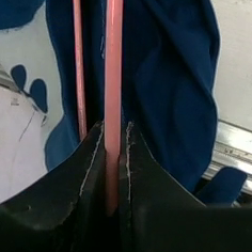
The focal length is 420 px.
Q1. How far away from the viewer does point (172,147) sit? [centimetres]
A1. 37.1 cm

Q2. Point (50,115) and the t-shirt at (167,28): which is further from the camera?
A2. point (50,115)

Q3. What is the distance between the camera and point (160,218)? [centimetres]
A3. 3.5 cm

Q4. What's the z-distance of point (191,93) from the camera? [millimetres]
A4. 358 mm

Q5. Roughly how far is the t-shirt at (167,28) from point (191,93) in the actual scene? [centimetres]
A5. 6.0 cm

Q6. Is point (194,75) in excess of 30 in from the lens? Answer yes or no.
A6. no

